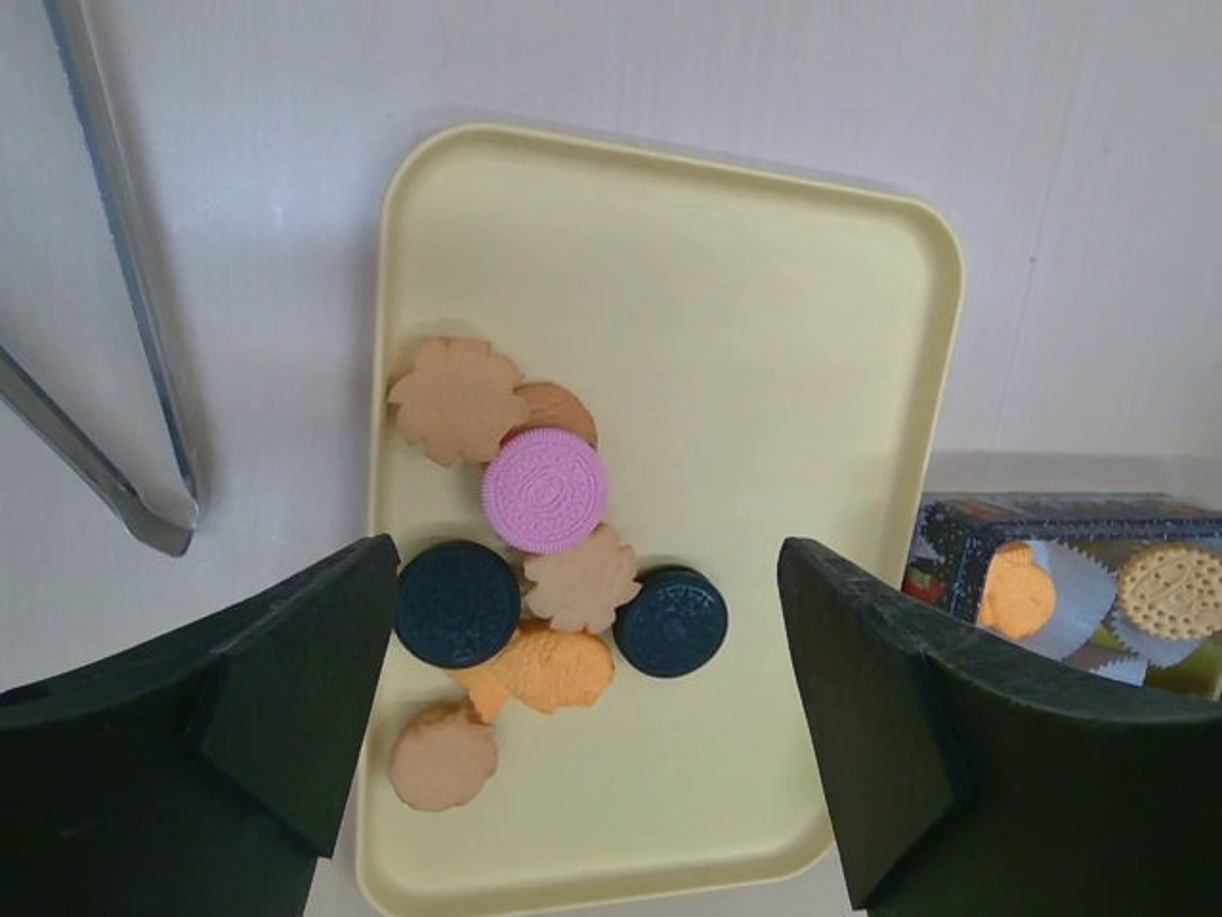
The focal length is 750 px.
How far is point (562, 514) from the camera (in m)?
0.27
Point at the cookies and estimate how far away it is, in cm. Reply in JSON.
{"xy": [589, 556], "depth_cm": 28.0}
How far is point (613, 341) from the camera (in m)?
0.28
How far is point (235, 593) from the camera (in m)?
0.26
